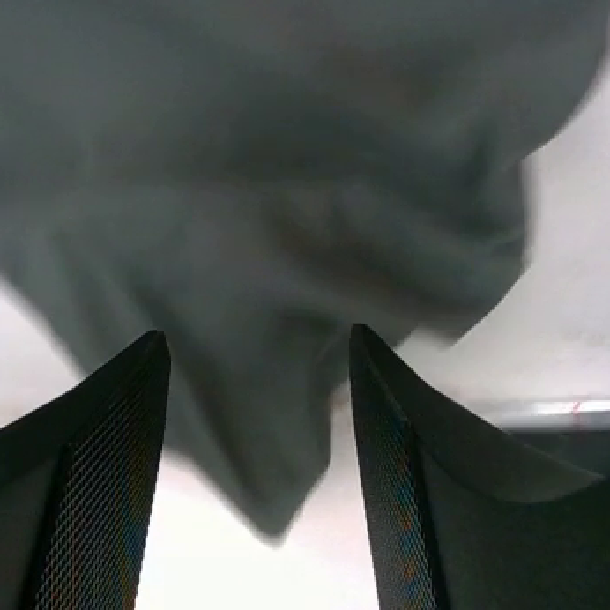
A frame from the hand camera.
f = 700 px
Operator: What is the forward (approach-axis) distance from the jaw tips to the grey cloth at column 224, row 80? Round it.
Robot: 8cm
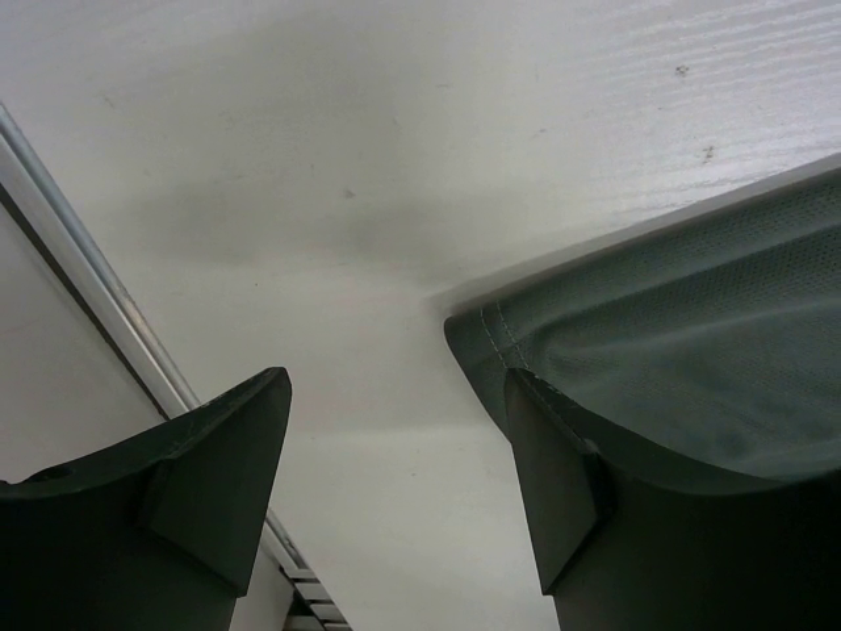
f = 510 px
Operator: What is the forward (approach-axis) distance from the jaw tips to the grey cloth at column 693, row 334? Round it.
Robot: 2cm
